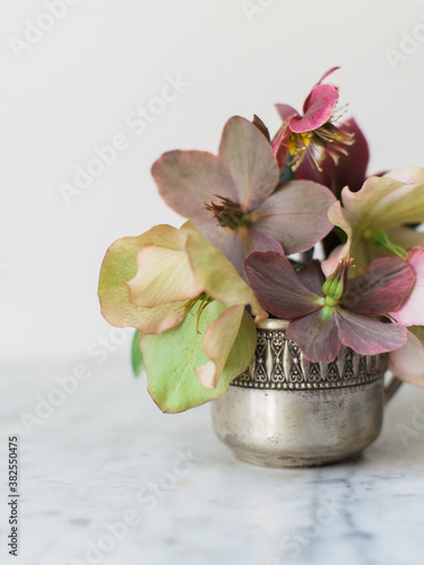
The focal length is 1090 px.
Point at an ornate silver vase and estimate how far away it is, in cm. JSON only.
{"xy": [301, 403], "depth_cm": 41.9}
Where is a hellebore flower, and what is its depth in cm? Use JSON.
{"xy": [171, 307], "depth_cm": 41.6}
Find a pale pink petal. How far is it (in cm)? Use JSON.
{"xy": [248, 162], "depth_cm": 42.1}
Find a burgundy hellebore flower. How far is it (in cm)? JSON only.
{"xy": [244, 196], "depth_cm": 42.6}
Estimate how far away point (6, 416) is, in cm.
53.8
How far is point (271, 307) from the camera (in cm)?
39.8
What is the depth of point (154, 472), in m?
0.45
